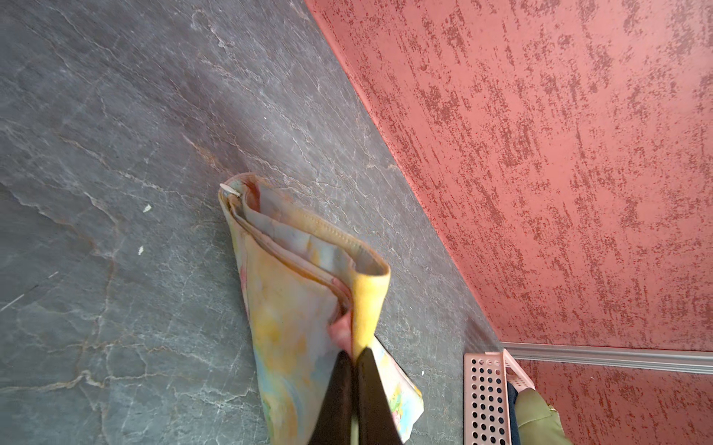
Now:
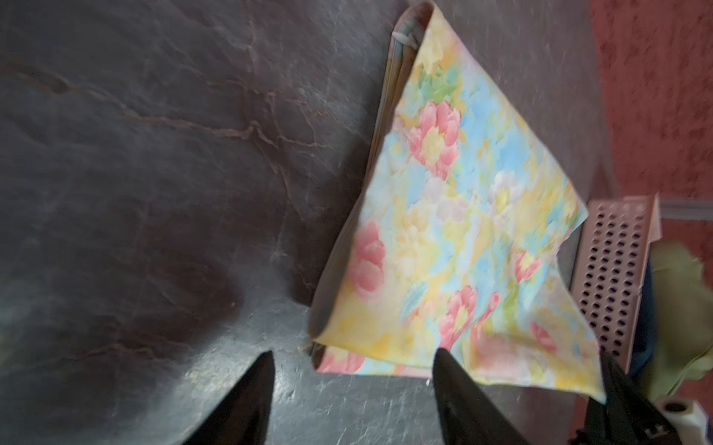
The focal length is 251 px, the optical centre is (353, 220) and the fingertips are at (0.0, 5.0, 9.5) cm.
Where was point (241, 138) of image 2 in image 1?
[66, 387]
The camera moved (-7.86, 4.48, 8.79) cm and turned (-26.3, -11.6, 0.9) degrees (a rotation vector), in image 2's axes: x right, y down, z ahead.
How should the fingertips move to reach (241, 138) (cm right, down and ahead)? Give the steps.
Match in image 1: (66, 387)
Lens distortion: small, but non-square pixels can throw off triangulation
Depth ≈ 10.6 cm
Right of the camera ≈ -4.7 cm
Down from the camera ≈ -3.3 cm
Offset = (right, down, depth) - fingertips = (-4.7, -3.3, 10.6) - (0.0, 5.0, 9.5) = (-4.7, -8.3, 1.1) cm
Is that point where the fingertips would close? no
